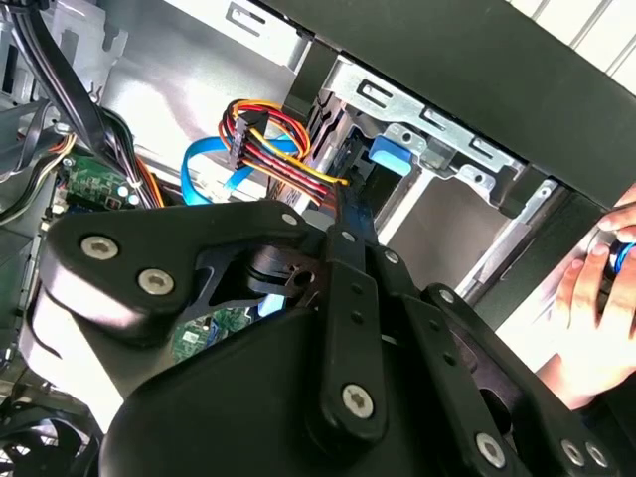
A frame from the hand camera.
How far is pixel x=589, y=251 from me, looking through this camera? 36.6 cm
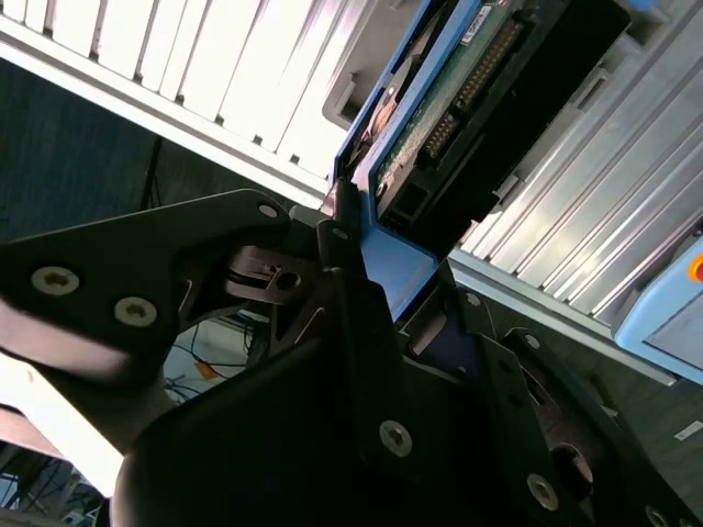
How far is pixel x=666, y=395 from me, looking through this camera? 177.9 cm
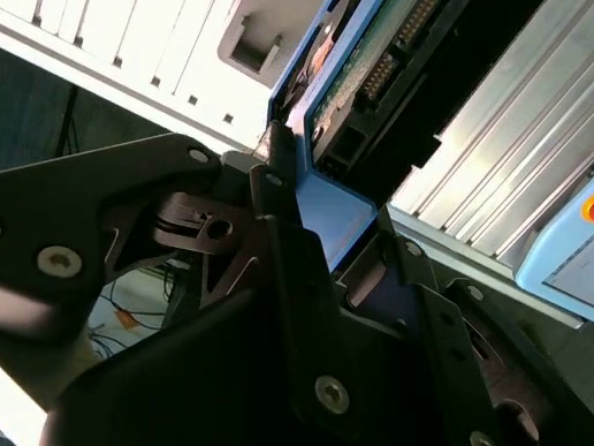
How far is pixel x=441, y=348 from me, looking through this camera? 9.1 cm
